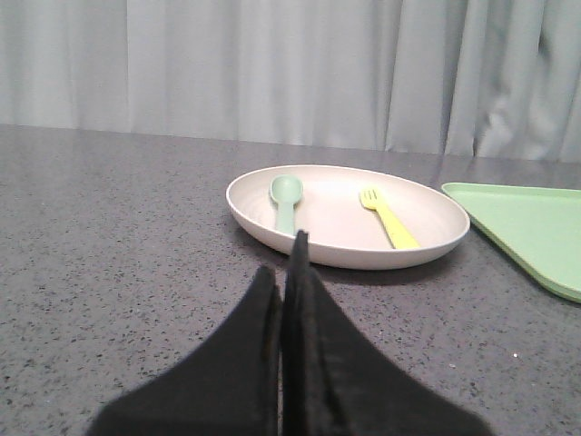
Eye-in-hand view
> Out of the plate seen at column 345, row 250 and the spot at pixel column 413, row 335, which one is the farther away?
My answer is the plate seen at column 345, row 250.
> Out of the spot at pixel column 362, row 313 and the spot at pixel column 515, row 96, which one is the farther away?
My answer is the spot at pixel column 515, row 96.
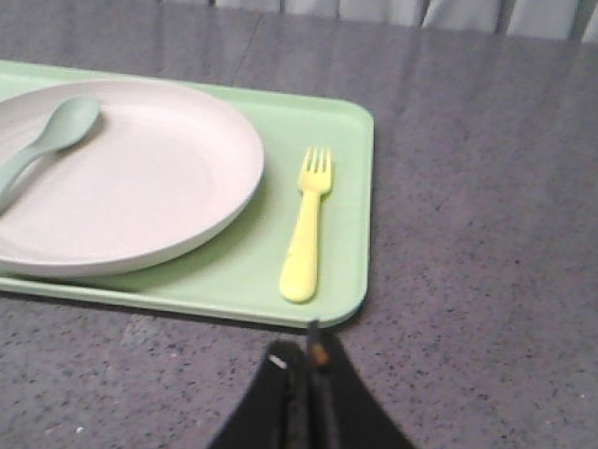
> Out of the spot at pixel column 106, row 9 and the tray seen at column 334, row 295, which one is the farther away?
My answer is the spot at pixel column 106, row 9.
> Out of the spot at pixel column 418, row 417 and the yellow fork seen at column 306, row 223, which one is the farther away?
My answer is the yellow fork seen at column 306, row 223.
